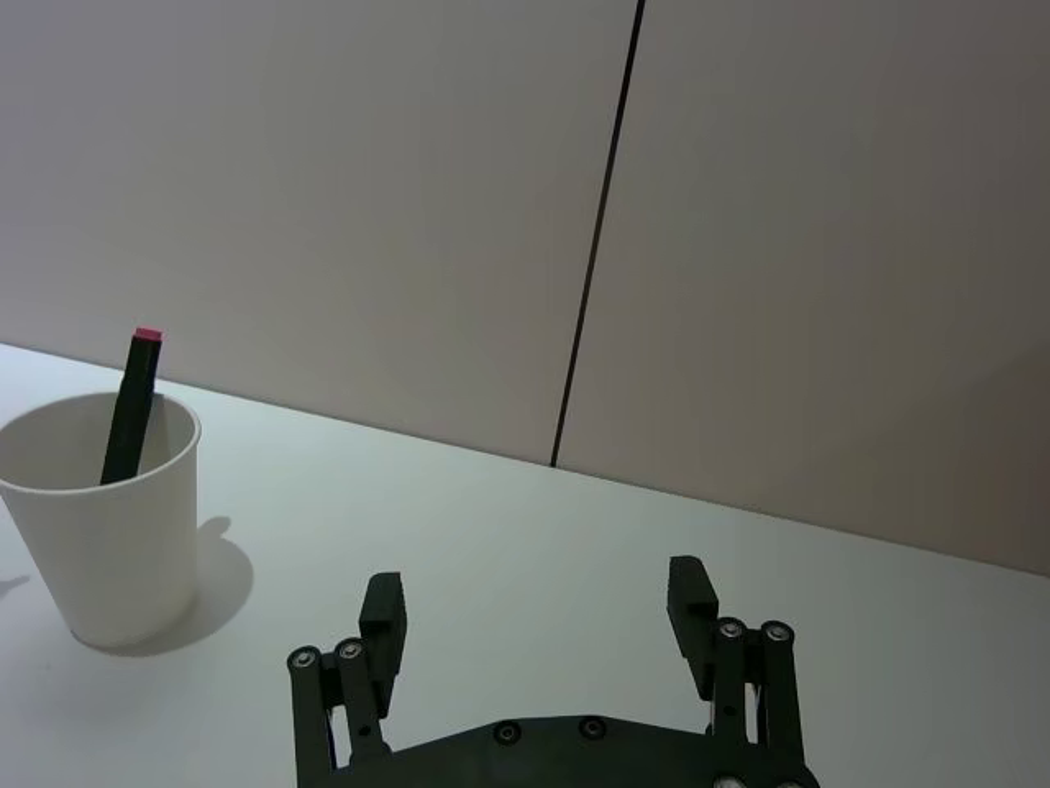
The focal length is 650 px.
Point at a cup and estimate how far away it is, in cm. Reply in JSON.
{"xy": [107, 542], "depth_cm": 29.9}
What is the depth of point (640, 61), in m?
0.383
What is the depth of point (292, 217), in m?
0.475
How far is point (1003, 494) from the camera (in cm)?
46.6
